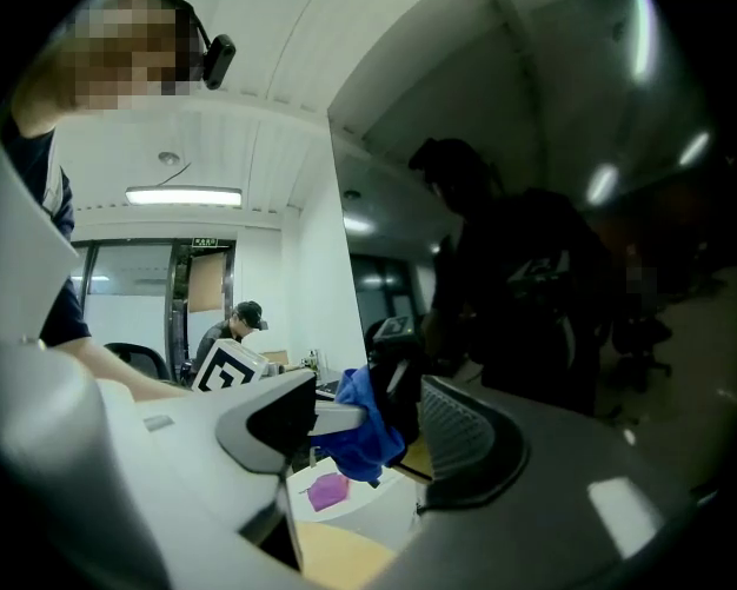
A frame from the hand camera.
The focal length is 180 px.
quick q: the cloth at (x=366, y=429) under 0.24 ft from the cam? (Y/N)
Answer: N.
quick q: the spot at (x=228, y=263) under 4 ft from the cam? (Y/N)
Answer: N.
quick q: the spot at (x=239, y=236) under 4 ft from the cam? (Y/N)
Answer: N.
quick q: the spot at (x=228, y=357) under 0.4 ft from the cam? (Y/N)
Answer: N.
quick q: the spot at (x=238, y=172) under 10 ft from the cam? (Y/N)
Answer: Y.
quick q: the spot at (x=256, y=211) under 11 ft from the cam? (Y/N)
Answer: Y.
